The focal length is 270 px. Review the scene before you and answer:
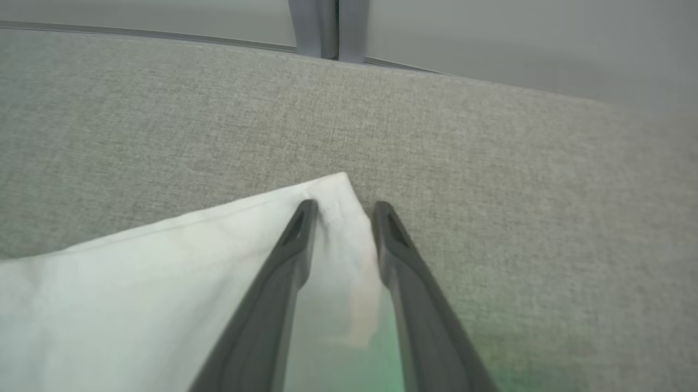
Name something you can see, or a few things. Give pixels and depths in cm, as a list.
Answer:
- white sleeve (163,272): 9.0 cm

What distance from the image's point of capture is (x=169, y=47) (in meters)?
0.126

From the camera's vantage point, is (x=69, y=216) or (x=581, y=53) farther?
(x=581, y=53)

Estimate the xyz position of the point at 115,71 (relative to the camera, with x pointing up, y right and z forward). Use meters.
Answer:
(0.055, -0.104, 0.116)

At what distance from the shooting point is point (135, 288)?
8.8 centimetres

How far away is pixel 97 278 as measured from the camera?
0.088 metres

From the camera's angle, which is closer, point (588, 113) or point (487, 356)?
point (487, 356)

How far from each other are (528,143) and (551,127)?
16 mm

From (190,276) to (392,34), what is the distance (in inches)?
15.67

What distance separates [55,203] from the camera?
0.288 ft

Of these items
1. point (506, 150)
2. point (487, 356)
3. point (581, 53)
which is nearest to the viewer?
point (487, 356)

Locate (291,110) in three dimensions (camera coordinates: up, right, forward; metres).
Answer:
(0.034, -0.023, 0.109)

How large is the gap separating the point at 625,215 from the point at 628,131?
4.6 cm

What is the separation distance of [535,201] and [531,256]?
0.067 feet

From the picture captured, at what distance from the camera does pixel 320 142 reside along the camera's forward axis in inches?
4.06

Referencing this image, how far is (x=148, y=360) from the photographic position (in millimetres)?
79

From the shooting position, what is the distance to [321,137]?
0.104m

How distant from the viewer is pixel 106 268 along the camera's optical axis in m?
0.089
